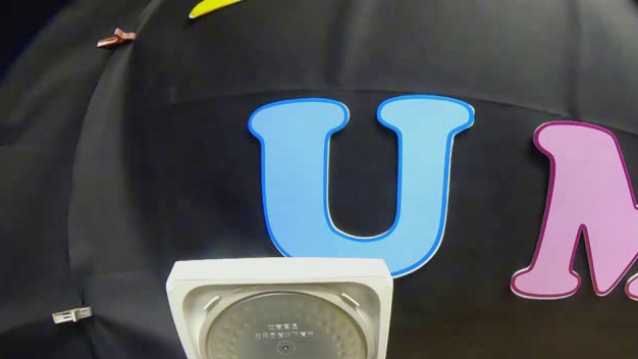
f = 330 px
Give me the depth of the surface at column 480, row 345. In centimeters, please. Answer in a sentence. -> The distance from the camera to the surface at column 480, row 345 is 44cm.
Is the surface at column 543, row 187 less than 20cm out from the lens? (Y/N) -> N.
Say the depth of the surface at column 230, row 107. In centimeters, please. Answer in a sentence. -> Along the camera's viewing axis, the surface at column 230, row 107 is 56cm out.
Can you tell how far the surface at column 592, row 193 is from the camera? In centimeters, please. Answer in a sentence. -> From where the picture was taken, the surface at column 592, row 193 is about 35cm away.
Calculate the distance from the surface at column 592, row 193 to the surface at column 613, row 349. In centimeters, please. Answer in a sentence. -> As the crow flies, the surface at column 592, row 193 to the surface at column 613, row 349 is 37cm.
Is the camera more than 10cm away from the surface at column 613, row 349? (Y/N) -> Y.
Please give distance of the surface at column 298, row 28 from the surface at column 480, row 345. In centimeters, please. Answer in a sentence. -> The distance of the surface at column 298, row 28 from the surface at column 480, row 345 is about 71cm.
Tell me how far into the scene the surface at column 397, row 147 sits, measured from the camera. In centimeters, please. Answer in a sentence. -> The z-distance from the camera to the surface at column 397, row 147 is 46cm.
